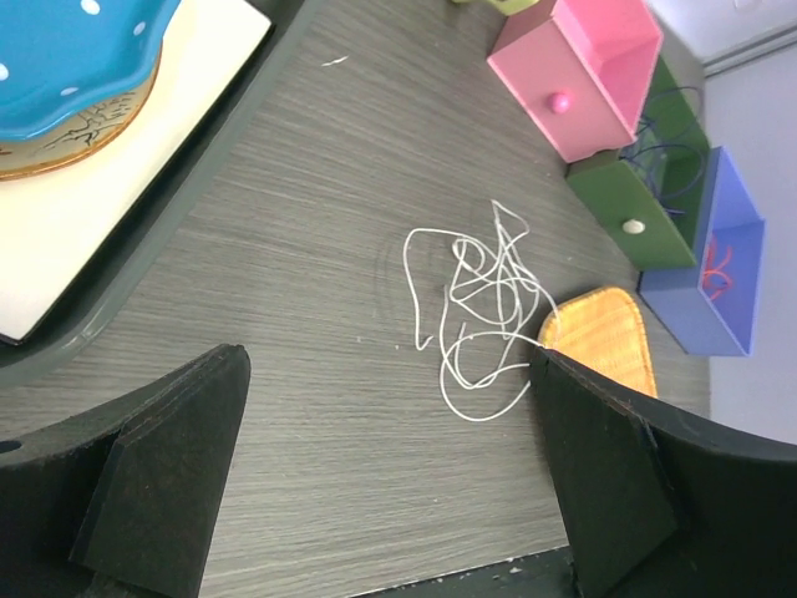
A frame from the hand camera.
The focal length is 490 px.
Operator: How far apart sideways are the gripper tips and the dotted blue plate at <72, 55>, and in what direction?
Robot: 128 mm to the left
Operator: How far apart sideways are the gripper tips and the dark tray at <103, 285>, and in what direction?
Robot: 122 mm to the left
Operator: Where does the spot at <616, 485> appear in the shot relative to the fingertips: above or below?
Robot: below
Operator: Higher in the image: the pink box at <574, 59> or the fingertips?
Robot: the pink box at <574, 59>
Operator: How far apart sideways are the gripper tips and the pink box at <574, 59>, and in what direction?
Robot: 159 mm to the right
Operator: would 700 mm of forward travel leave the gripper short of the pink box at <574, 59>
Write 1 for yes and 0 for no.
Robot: 0
